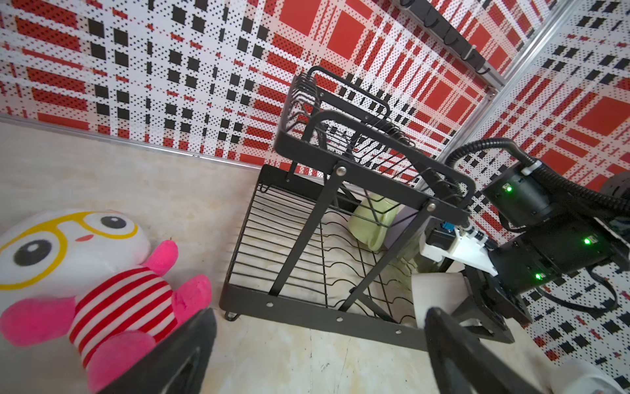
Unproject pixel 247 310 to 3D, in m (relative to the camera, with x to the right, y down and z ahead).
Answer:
(-0.089, 0.136, 0.278)

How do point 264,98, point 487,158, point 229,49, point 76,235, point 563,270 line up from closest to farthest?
point 76,235 → point 563,270 → point 229,49 → point 264,98 → point 487,158

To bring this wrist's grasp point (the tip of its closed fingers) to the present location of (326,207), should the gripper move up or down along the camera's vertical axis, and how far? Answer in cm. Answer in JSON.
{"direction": "up", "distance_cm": 4.0}

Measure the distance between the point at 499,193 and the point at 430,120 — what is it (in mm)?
522

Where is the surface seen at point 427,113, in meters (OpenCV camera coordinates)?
(0.351, -0.245, 0.712)

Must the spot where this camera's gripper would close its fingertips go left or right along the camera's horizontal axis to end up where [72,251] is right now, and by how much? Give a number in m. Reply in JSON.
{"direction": "left", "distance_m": 0.216}

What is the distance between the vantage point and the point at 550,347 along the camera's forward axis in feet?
1.871

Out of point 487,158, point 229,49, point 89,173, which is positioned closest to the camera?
point 89,173

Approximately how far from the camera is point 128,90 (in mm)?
427

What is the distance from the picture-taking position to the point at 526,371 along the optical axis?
45.7 cm

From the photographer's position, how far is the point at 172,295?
23.4cm

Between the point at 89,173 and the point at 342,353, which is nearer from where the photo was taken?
the point at 342,353

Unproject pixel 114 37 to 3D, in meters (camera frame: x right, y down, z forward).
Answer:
(-0.347, -0.250, 0.374)

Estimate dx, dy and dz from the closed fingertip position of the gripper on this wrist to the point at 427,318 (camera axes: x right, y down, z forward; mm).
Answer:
(47, -1, 0)

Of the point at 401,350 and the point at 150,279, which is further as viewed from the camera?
the point at 401,350

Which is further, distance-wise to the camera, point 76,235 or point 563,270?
point 563,270

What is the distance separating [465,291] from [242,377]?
31.5cm

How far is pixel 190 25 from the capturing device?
1.308ft

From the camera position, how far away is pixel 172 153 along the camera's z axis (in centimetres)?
47.5

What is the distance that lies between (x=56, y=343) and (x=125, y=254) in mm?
90

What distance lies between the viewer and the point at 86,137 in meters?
0.407

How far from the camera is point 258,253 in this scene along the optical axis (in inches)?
14.64

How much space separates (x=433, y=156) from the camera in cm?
84.8

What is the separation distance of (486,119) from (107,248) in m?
0.992

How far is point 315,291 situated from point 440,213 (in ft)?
0.751

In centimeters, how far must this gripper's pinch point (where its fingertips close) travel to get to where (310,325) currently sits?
23.4

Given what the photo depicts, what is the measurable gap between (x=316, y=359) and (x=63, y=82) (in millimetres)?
599
